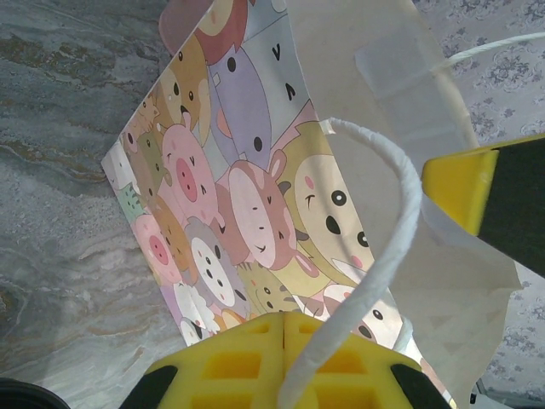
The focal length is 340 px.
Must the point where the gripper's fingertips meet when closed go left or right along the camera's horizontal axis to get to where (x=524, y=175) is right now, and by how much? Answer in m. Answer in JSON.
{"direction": "right", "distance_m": 0.086}

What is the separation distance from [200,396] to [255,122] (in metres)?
0.11

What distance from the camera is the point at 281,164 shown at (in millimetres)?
139

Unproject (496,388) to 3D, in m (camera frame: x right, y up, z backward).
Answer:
(0.447, -0.372, -0.671)

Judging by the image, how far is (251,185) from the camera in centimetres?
15.9

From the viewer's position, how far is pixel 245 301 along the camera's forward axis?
0.665ft

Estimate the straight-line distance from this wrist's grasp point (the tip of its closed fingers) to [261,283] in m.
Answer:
0.09

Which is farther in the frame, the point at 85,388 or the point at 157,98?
the point at 85,388

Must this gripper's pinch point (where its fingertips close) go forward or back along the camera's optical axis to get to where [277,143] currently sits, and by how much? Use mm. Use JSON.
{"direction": "forward", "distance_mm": 45}

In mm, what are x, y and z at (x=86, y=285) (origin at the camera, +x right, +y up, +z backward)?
(-167, -70, -291)

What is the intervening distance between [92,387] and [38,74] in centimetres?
28.1

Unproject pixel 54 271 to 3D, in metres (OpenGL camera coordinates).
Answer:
(-0.187, -0.056, -0.279)

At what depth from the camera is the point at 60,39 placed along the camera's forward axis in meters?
0.32

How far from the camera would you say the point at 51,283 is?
0.28 m

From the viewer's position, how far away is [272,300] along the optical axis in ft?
0.59

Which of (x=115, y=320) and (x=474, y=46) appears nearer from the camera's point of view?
(x=115, y=320)

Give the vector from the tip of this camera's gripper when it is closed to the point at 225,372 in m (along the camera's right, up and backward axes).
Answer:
(-0.012, -0.001, 0.022)

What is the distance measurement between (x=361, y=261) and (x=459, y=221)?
1.87 inches

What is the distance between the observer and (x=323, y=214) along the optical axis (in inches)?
5.10

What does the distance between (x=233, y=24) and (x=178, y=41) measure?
11.26 inches

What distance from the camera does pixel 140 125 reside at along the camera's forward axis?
234 millimetres

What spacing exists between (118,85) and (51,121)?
79 millimetres

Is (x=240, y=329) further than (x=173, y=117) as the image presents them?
No

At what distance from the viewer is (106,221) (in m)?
0.31

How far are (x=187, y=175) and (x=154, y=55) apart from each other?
0.25 m

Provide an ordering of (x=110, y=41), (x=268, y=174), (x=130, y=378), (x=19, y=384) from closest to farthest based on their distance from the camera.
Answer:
(x=268, y=174)
(x=19, y=384)
(x=130, y=378)
(x=110, y=41)

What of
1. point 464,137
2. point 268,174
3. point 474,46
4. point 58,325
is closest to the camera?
point 268,174
